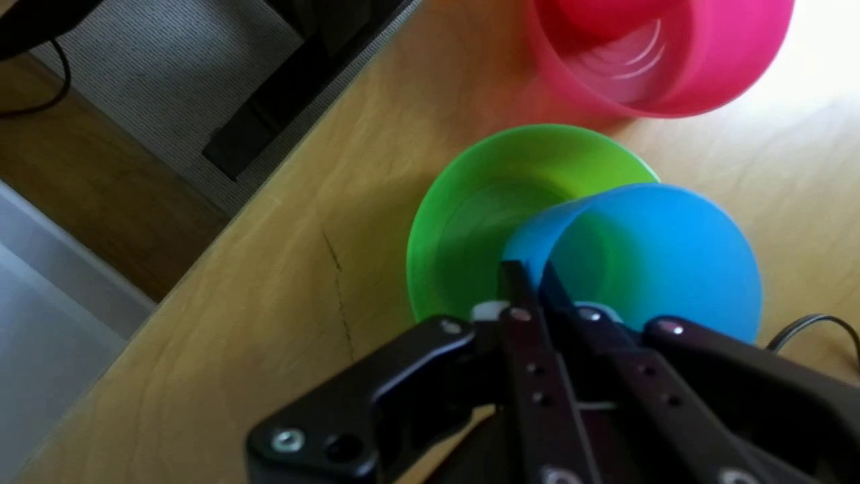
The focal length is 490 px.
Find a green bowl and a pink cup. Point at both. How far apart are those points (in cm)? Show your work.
Green bowl: at (541, 165), depth ≈ 23.3 cm
Pink cup: at (670, 71), depth ≈ 25.4 cm
Offset across the image ≈ 8.8 cm
Depth offset = 25.4 − 23.3 = 2.1 cm
Distance = √(offset across the image² + depth offset²) = √(8.8² + 2.1²) = 9.0 cm
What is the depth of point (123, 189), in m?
0.96
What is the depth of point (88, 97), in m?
0.95
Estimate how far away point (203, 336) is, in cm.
23.4
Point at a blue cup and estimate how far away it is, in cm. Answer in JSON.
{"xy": [646, 249], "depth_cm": 20.5}
